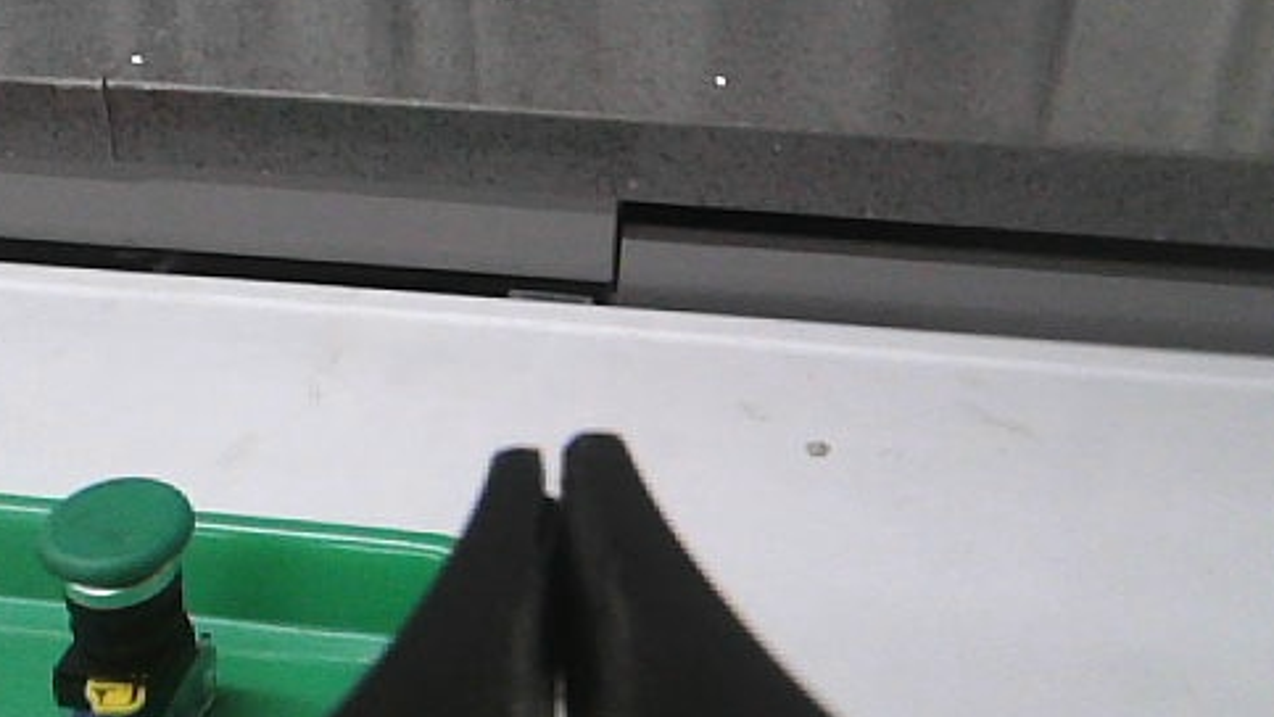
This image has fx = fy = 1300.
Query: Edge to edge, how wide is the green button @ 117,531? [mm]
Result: 36mm.
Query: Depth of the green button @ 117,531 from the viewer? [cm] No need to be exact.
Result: 33cm.
